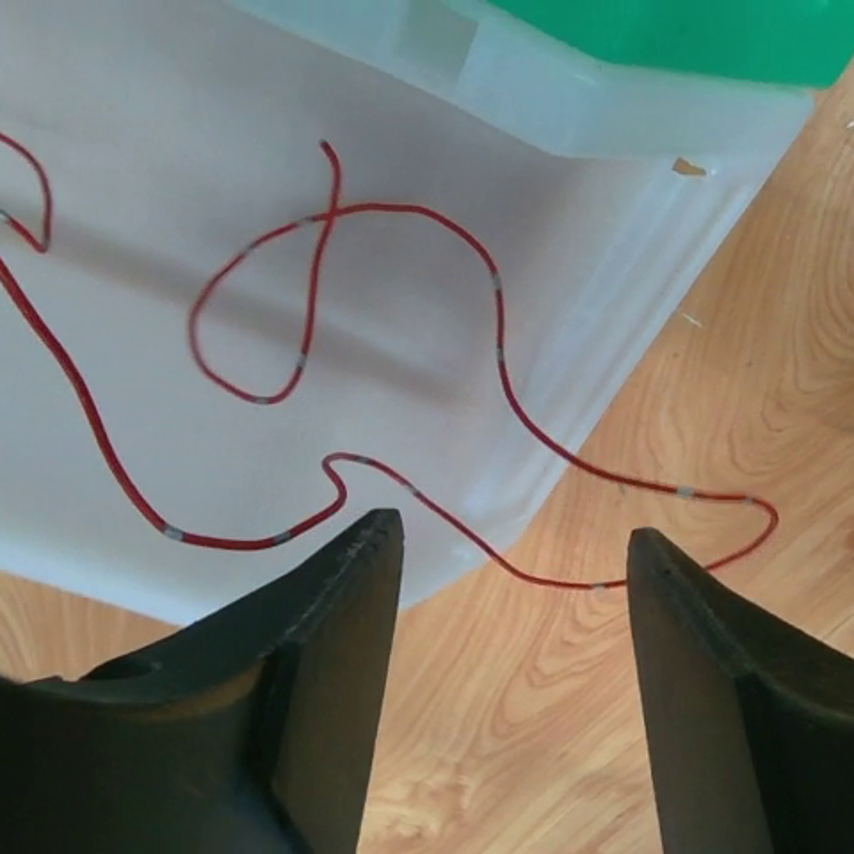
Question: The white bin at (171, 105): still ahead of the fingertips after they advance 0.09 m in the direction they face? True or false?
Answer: False.

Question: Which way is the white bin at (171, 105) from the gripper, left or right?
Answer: Easy: left.

